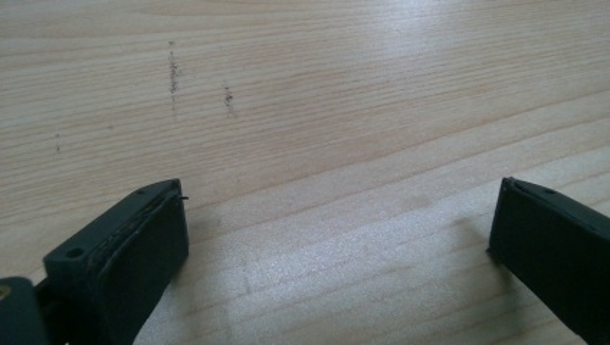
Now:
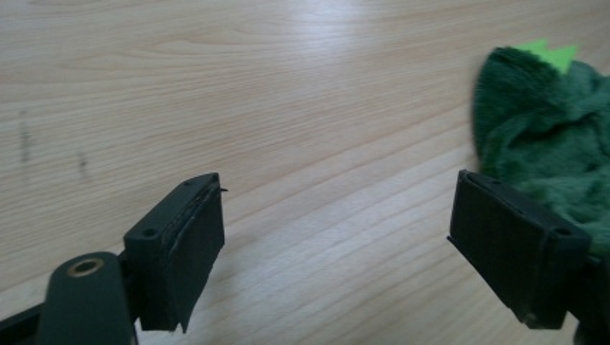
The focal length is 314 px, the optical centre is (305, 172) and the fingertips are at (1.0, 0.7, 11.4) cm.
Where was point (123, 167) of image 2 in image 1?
[270, 104]
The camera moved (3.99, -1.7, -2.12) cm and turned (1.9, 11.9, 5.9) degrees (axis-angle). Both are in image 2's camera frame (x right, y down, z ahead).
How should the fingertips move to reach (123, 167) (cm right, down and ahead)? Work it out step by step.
In image 1: (270, 104)
Lens distortion: small
Without the rotation = (270, 104) rotated by (-1.9, -11.9, -5.9) degrees = (195, 119)
Parallax in x = 195 − 123 = 72 px
Pixels from centre = 195 − 305 = -110 px
Depth = (focal length × move right − pixels from centre × move ahead) ÷ parallax = (314 × 3.99 − (-110) × (-2.12)) ÷ 72 = (1252.86 − 233.2) ÷ 72 = 1019.66 ÷ 72 = 14.2 cm
Right of the camera = (x − centre x) × depth ÷ focal length = (123 − 305) × 14.2 ÷ 314 = -8.2 cm
Down from the camera = (y − centre y) × depth ÷ focal length = (167 − 172) × 14.2 ÷ 314 = -0.2 cm
Offset = (right, down, depth) − fingertips = (-8.2, -0.2, 14.2) − (1.0, 0.7, 11.4) = (-9.2, -0.9, 2.8) cm
Between the fingers? no
